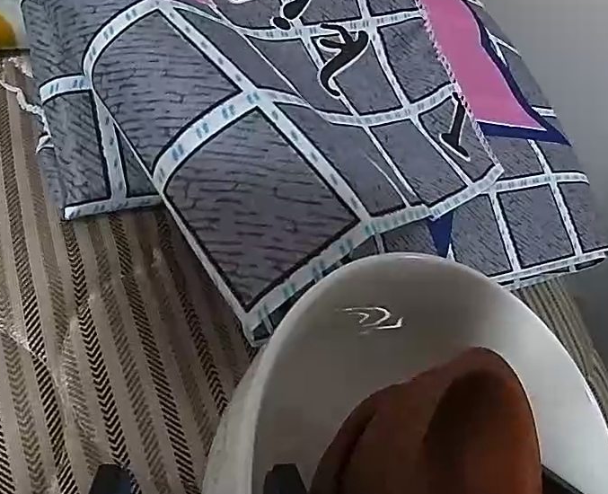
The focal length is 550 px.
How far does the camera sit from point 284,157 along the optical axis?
128 millimetres

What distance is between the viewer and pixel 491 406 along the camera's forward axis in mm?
127

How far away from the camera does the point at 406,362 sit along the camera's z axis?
0.14 m

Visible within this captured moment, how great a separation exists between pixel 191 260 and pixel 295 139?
0.07m

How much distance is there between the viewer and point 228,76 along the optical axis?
0.13 metres

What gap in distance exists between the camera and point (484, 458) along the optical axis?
0.12 m

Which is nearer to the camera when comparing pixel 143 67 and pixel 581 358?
pixel 143 67

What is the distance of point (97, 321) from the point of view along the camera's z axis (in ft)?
0.48

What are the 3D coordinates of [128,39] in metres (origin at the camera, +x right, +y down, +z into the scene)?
(-0.044, -0.057, 0.137)

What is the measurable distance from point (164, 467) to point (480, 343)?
0.09m

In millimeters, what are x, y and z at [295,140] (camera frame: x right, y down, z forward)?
(-1, -25, 131)

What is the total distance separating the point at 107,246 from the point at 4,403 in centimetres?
6.0

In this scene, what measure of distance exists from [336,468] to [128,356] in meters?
0.07

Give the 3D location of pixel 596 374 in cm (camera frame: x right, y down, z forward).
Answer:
(16.5, 6.1, 26.9)

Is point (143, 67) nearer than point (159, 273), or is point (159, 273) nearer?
point (143, 67)

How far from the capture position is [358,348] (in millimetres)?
136

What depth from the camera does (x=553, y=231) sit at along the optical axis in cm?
25.4

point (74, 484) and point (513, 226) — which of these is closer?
point (74, 484)

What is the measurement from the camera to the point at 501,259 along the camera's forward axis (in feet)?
0.80

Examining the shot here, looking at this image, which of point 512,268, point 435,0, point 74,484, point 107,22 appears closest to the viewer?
point 74,484

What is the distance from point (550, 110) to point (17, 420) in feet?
1.00

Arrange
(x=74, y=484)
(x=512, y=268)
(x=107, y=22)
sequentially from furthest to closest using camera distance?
(x=512, y=268), (x=107, y=22), (x=74, y=484)

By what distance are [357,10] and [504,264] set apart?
129mm
